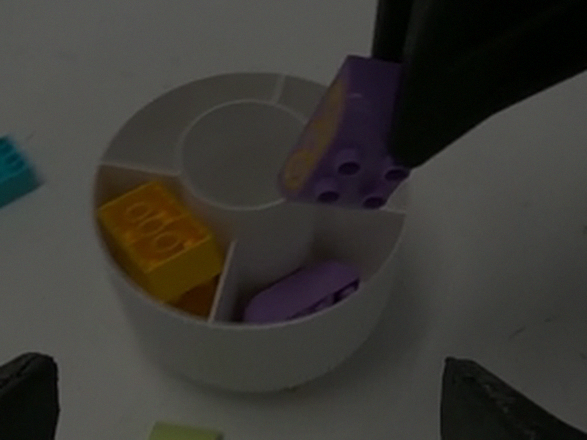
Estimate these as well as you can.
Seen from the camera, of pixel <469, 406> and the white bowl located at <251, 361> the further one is the white bowl located at <251, 361>.
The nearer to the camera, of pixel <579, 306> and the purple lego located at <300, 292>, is the purple lego located at <300, 292>.
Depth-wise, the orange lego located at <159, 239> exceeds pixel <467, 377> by 0.22m.
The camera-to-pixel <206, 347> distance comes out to 0.35m.
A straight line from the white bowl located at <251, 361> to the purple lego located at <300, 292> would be 0.04m long.
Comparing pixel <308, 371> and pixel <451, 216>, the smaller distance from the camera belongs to pixel <308, 371>.
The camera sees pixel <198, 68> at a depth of 0.55m.
